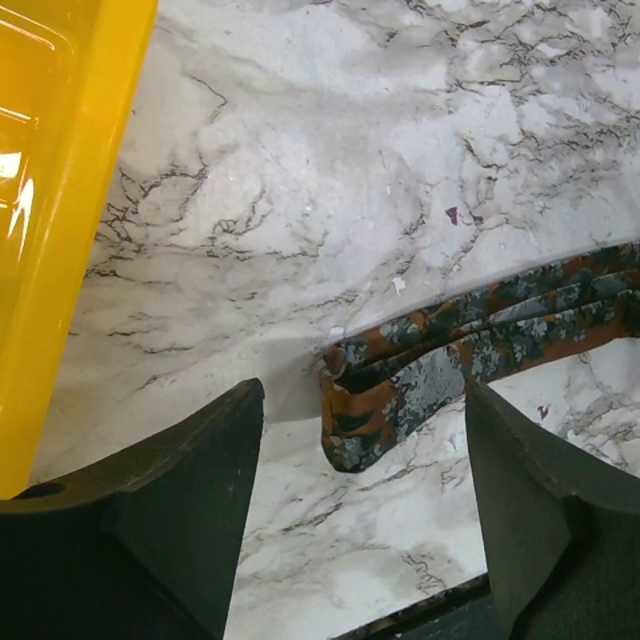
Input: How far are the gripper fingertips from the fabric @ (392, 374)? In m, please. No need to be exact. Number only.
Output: 0.09
